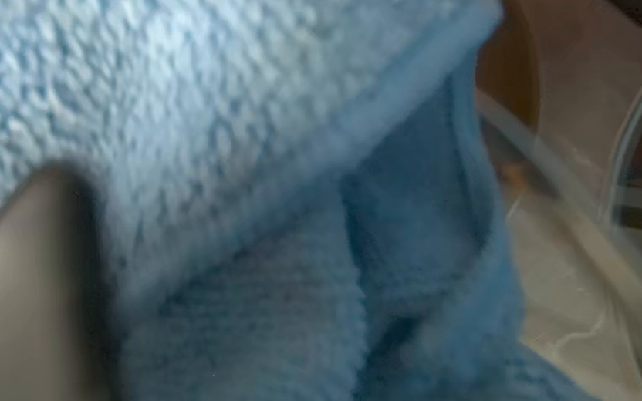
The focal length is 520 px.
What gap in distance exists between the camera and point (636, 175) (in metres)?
0.28

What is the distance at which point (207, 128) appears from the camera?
5.9 centimetres

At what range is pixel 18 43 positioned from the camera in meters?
0.06

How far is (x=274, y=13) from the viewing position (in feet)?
0.19

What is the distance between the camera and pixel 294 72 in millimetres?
58
